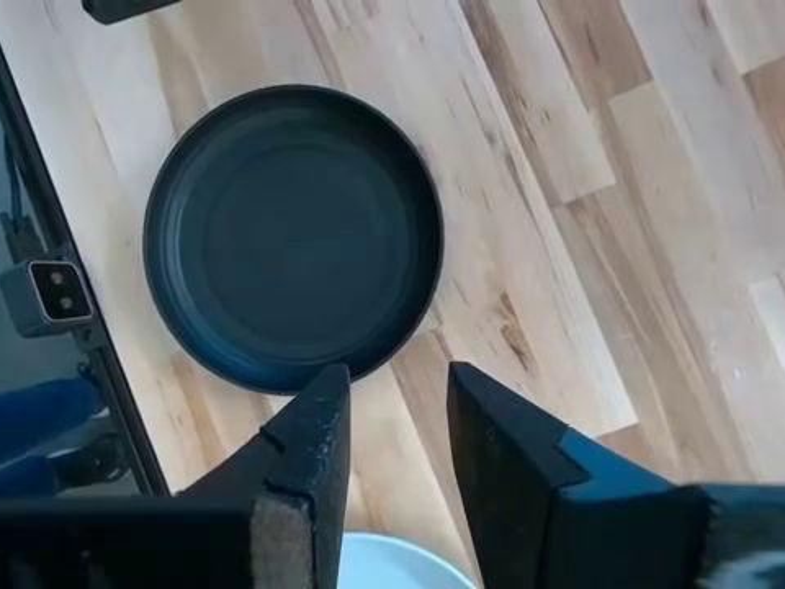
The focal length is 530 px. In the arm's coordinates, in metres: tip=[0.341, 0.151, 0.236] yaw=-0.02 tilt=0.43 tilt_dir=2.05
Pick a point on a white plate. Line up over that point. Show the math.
White plate: pixel (390, 563)
Going straight down, the gripper lands at: (446, 328)
Gap right in the image ≈ -0.036 m
Gap up in the image ≈ -0.153 m
Image right, in the arm's axes = (cos(yaw), sin(yaw)) = (cos(-0.02), sin(-0.02)) = (1.000, -0.020)
Image up, in the arm's axes = (-sin(yaw), cos(yaw)) = (0.020, 1.000)
Move = gap right × image right + gap up × image up = -0.036 × (1.000, -0.020) + (-0.153) × (0.020, 1.000) = (-0.039, -0.152) m
Goal = tip + move = (0.341, 0.151) + (-0.039, -0.152) = (0.302, -0.001) m
Distance to move = √((-0.039)² + (-0.152)²) = 0.157 m
Lined up already (within 0.02 m)? 0.157 ≥ 0.02, so no
